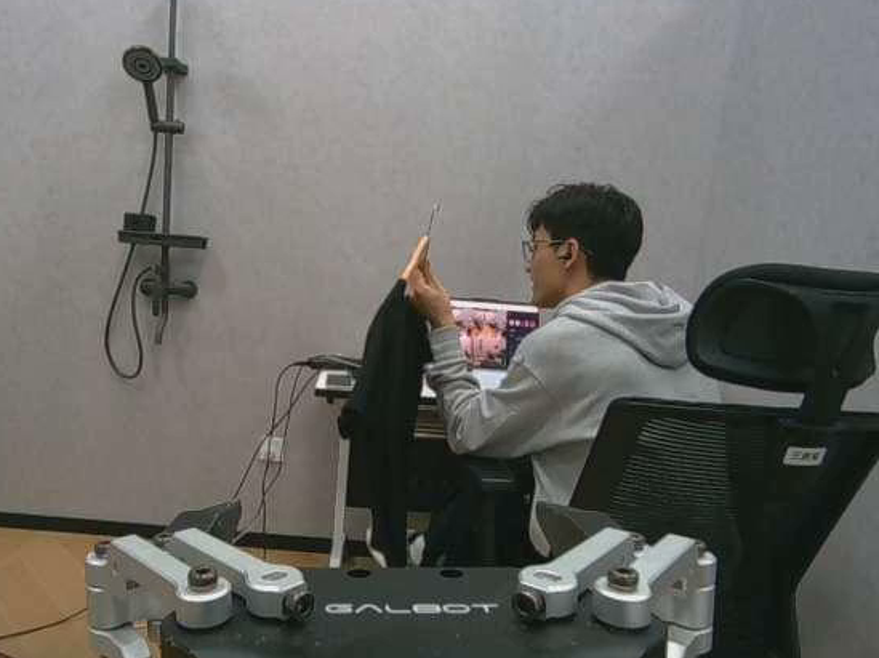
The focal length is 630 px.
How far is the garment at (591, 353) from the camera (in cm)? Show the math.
True size ≈ 47.8 cm
Opposite edges: (475, 453), (669, 288)
Apparent size = √((669 - 475)² + (453 - 288)²) = 255 px
Depth = focal length × true size / apparent size = 630 × 47.8 / 255 = 118.1 cm
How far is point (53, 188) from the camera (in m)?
2.16
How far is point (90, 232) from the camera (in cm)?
218.9
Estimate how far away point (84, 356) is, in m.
2.27
